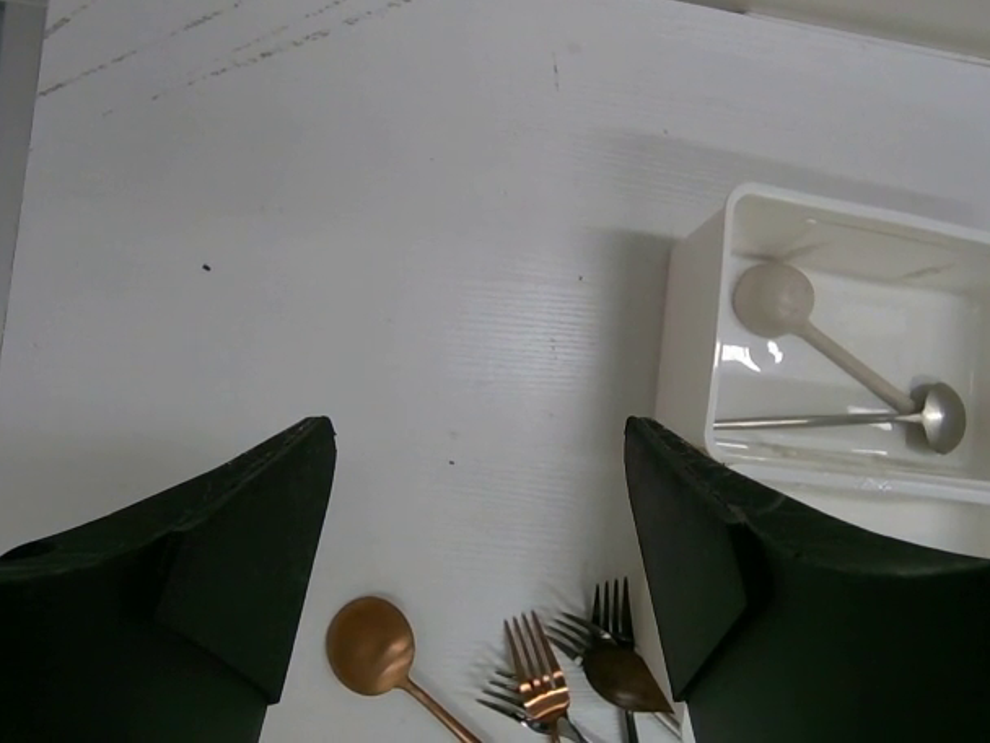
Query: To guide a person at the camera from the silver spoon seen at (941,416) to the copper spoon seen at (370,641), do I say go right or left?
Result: left
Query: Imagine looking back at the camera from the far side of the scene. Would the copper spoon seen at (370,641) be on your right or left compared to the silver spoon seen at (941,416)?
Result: right
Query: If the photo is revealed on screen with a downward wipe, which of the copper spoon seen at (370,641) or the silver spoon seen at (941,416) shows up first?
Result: the silver spoon
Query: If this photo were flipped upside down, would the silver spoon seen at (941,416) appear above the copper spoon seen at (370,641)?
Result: no
